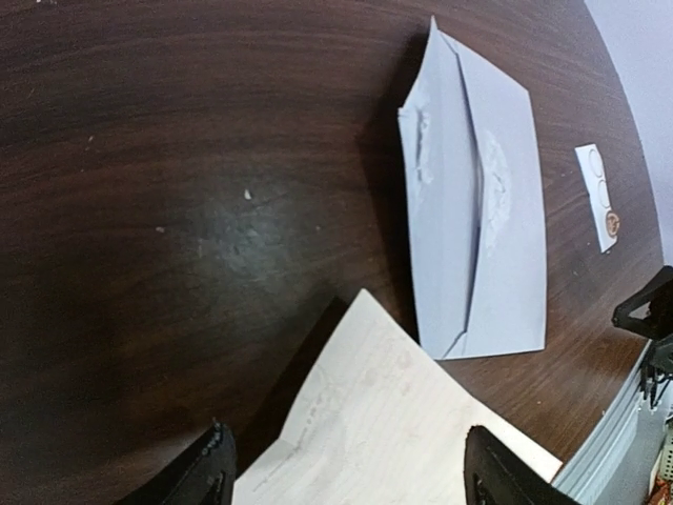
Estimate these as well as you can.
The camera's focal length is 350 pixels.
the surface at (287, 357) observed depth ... 0.145 m.
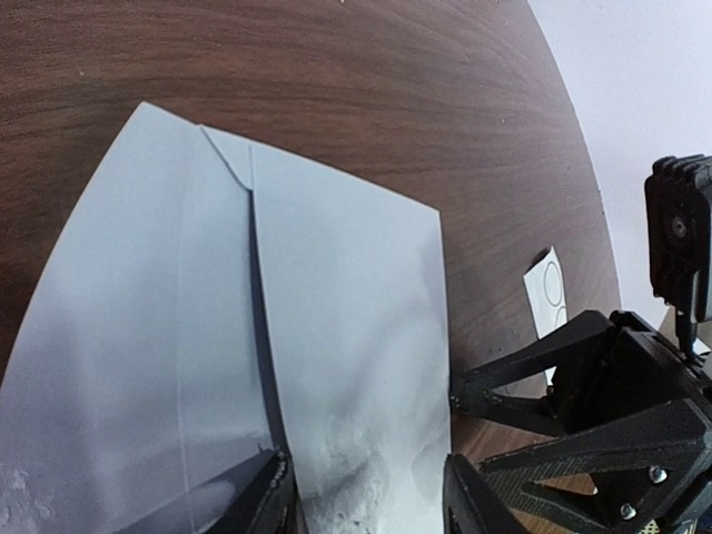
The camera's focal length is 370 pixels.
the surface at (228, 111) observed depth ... 0.099 m.
